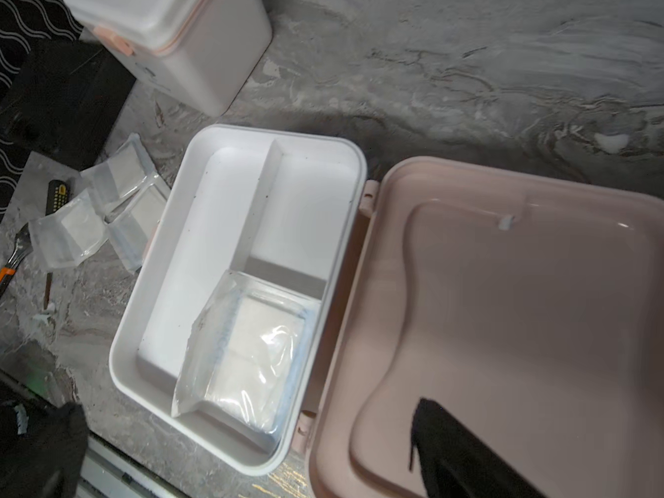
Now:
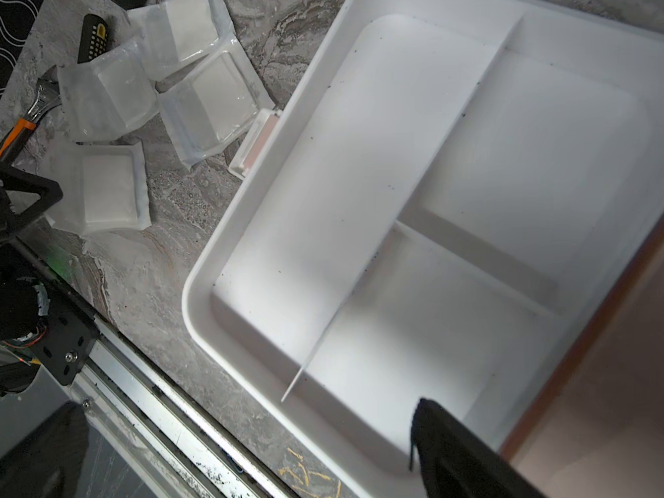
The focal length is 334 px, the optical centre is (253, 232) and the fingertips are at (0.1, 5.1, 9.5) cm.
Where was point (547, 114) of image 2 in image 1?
[308, 185]
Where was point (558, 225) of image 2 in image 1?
[323, 246]
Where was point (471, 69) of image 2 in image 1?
[257, 171]
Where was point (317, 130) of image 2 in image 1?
[192, 225]
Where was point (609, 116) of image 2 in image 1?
[336, 180]
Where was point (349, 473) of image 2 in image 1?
[240, 462]
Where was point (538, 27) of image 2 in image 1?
[283, 144]
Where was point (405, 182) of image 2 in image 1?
[232, 244]
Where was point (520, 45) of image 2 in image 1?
[287, 151]
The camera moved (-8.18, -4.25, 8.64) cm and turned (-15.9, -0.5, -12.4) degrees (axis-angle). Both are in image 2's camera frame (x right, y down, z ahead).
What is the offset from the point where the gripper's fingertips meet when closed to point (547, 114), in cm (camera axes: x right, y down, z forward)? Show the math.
In image 1: (308, 185)
Lens distortion: small
Corrected for the turn = (308, 185) rotated by (15.9, 0.5, 12.4) degrees = (335, 99)
Disparity in x = 335 - 547 = -212 px
Pixels from centre = 335 - 253 = 82 px
Depth = (focal length × move right - pixels from centre × move ahead) / disparity = (334 × (-8.18) - 82 × 8.64) / (-212) = (-2732.12 - 708.48) / (-212) = -3440.6 / (-212) = 16.2 cm
Right of the camera ≈ 14.3 cm
Down from the camera ≈ -5.3 cm
From the fingertips = (right, down, depth) - fingertips = (14.3, -5.3, 16.2) - (0.1, 5.1, 9.5) = (14.2, -10.4, 6.7) cm
If I closed now, would that point be between the fingertips? no
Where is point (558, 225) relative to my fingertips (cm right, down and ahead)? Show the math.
In image 1: (323, 246)
Lens distortion: small
Corrected for the turn = (323, 246) rotated by (15.9, 0.5, 12.4) degrees = (333, 168)
Disparity in x = 333 - 558 = -225 px
Pixels from centre = 333 - 253 = 80 px
Depth = (focal length × move right - pixels from centre × move ahead) / disparity = (334 × (-8.18) - 80 × 8.64) / (-225) = (-2732.12 - 691.2) / (-225) = -3423.32 / (-225) = 15.2 cm
Right of the camera = (x - centre x) × depth / focal length = (558 - 253) × 15.2 / 334 = 13.9 cm
Down from the camera = (y - centre y) × depth / focal length = (225 - 232) × 15.2 / 334 = -0.3 cm
From the fingertips = (right, down, depth) - fingertips = (13.9, -0.3, 15.2) - (0.1, 5.1, 9.5) = (13.8, -5.4, 5.7) cm
If I closed now, would that point be between the fingertips? no
